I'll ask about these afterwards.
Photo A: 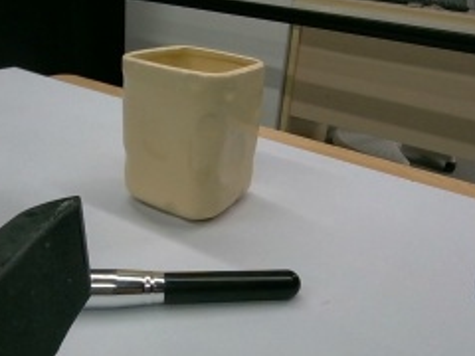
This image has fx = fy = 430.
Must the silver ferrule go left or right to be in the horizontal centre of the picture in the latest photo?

Right.

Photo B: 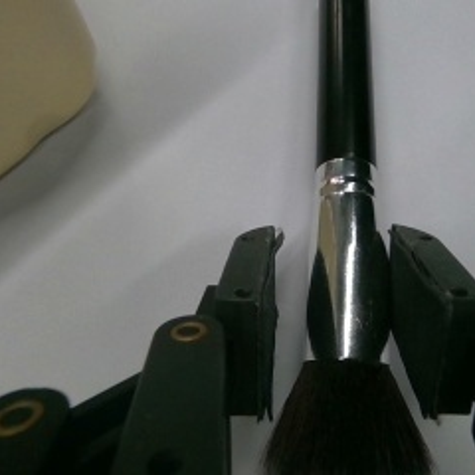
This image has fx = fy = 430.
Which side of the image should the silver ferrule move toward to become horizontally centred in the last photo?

Left.

